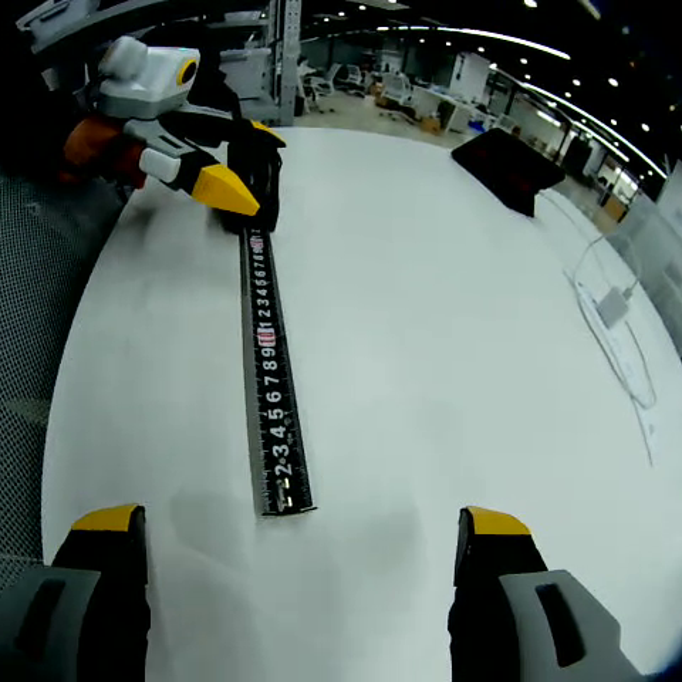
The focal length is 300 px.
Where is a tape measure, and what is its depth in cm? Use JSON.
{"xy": [272, 401], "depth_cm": 15.7}
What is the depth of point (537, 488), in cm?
14.8
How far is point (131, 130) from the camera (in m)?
0.143
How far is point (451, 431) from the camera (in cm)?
16.7
